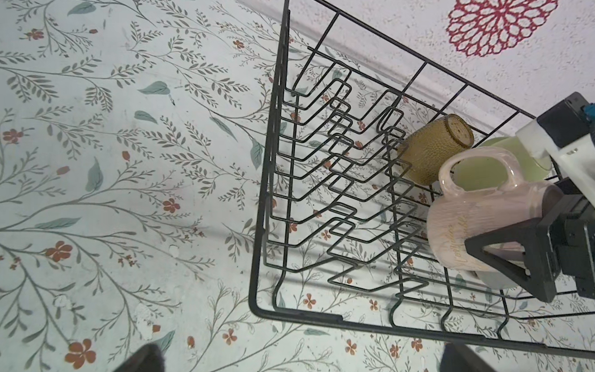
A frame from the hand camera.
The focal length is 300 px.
1. Between the spot at pixel (562, 227) and the spot at pixel (315, 215), how much farther out is the latter?
The depth gap between the spot at pixel (562, 227) and the farther spot at pixel (315, 215) is 123 mm.
2. Guess how far the spot at pixel (68, 53) is from the lens.
From the viewpoint of this photo, the spot at pixel (68, 53) is 320 mm away.
3. I'm checking: the spot at pixel (80, 228) further than 400 mm from the camera?
nope
